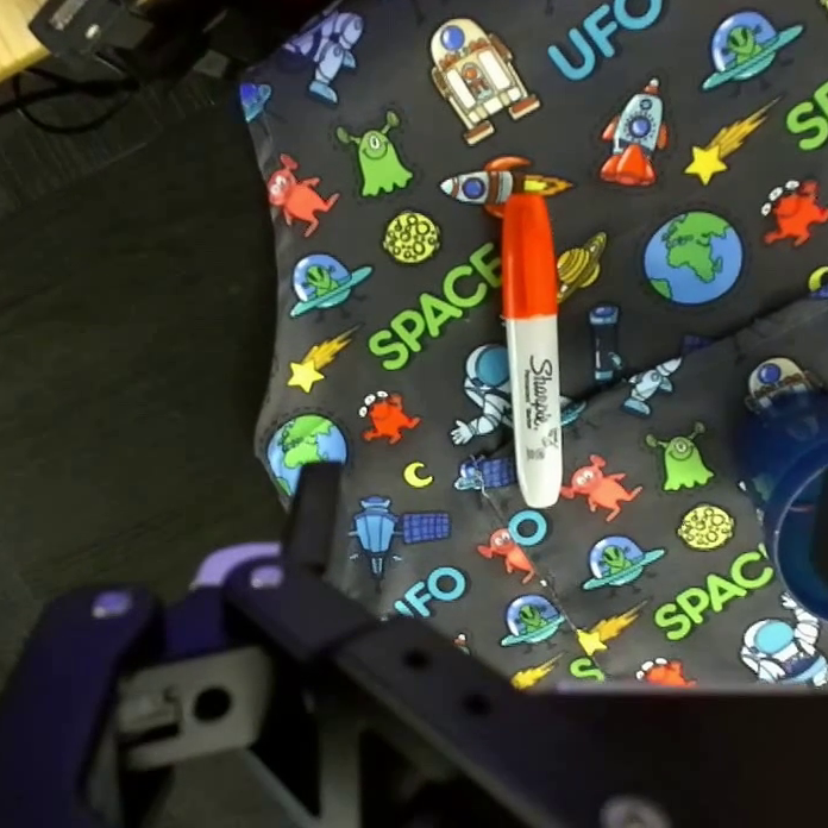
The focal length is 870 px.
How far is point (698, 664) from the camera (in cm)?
42.6
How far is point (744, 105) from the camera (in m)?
0.349
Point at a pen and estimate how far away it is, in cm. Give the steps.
Pixel: (532, 353)
Endpoints: (527, 193), (536, 507)
Size in pixels = √((536 − 527)² + (507 − 193)²) = 314 px
Real size ≈ 13.8 cm
Depth = focal length × real size ÷ size in pixels = 870 × 13.8 ÷ 314 = 38.2 cm
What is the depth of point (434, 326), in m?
0.386
